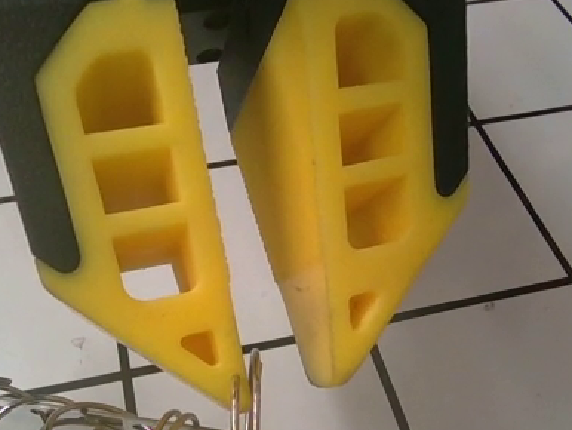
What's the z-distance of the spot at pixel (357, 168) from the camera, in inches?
3.6 in.
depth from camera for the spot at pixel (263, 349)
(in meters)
0.236 m.
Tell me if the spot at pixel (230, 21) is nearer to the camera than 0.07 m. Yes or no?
No.
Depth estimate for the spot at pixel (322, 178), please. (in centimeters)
9.0 cm.
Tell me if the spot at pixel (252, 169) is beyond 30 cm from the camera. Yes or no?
No.
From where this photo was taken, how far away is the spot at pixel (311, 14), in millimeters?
87 mm.
